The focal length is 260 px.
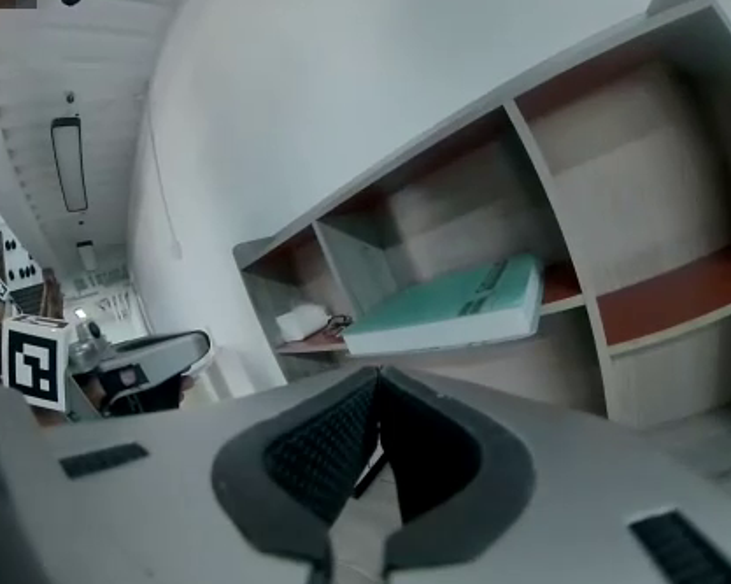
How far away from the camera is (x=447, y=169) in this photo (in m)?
0.36

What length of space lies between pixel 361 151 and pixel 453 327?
1.200ft

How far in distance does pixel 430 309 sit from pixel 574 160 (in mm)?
270

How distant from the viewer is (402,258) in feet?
1.56

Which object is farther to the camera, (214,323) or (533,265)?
(214,323)

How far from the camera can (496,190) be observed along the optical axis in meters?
0.34

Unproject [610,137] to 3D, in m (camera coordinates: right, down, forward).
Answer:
(0.308, -0.178, 0.216)

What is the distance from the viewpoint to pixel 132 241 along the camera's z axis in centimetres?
266.2

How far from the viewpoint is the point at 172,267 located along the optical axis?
5.006 ft

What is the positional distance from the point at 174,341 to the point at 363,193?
0.29 metres

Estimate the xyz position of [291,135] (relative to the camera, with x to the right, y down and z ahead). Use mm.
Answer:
(-177, -355, 537)

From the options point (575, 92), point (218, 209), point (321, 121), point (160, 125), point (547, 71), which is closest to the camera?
point (547, 71)

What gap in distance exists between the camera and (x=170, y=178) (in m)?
1.14

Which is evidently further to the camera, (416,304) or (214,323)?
(214,323)

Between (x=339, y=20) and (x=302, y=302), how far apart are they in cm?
66.1

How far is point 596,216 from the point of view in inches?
10.48

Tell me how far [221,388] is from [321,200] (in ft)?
5.25

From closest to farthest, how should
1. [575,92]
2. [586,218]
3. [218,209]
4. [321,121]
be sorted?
[575,92]
[586,218]
[321,121]
[218,209]

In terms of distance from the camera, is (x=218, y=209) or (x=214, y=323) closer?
(x=218, y=209)

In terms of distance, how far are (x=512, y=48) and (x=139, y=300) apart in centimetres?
529.6

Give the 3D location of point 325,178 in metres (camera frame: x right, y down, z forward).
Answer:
(-0.088, -0.238, 0.521)

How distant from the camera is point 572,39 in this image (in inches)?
7.45

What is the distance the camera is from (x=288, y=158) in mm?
567
